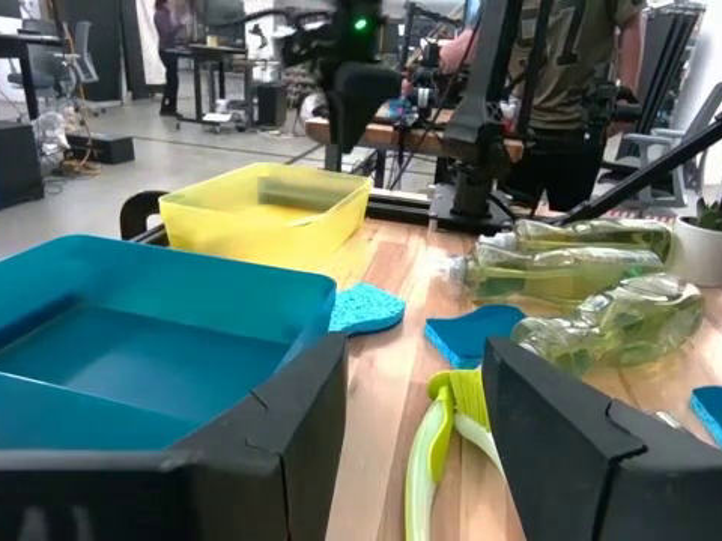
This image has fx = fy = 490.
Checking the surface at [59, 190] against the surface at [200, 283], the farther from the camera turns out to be the surface at [59, 190].
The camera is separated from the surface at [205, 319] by 43cm.
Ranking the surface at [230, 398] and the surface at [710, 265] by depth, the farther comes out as the surface at [710, 265].
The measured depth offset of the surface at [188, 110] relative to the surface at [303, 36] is 456cm.
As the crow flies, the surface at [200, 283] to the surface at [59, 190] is 342cm.
